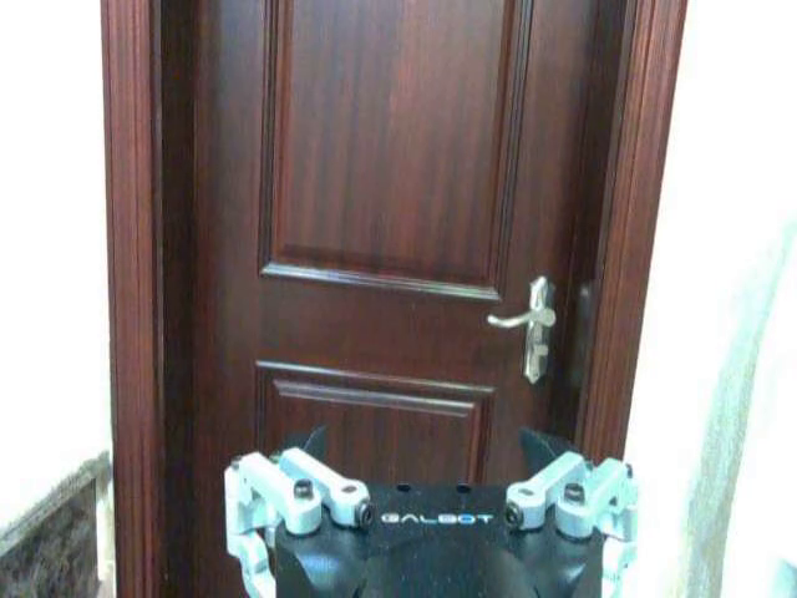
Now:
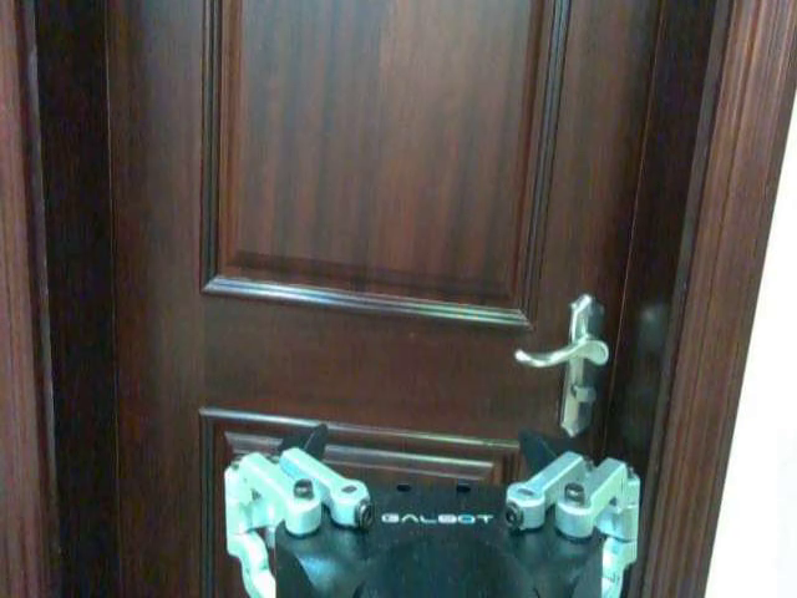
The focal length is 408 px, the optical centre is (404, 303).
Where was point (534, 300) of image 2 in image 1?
[503, 281]
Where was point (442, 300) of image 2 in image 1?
[435, 281]
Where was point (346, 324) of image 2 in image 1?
[365, 298]
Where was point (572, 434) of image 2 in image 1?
[533, 380]
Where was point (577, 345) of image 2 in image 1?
[534, 312]
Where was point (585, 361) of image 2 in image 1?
[540, 325]
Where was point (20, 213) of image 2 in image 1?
[146, 218]
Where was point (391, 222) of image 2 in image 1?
[398, 223]
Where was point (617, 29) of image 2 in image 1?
[561, 83]
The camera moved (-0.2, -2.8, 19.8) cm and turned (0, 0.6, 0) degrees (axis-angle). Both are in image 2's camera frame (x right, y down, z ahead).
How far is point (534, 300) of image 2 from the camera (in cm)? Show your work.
In image 1: (503, 281)
Lens distortion: small
With the camera's turn undone = (503, 281) rotated by (0, -0.6, 0) degrees = (498, 281)
Disparity in x = 498 - 534 = -36 px
Pixels from centre = 498 - 404 = 94 px
Depth = (focal length * move right - pixels from centre * move ahead) / disparity = (408 * (-0.2) - 94 * 19.8) / (-36) = (-81.6 - 1861.2) / (-36) = -1942.8 / (-36) = 54.0 cm
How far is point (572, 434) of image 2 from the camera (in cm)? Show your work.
In image 1: (533, 380)
Lens distortion: small, but non-square pixels can throw off triangulation
Depth by eye ≈ 56.1 cm
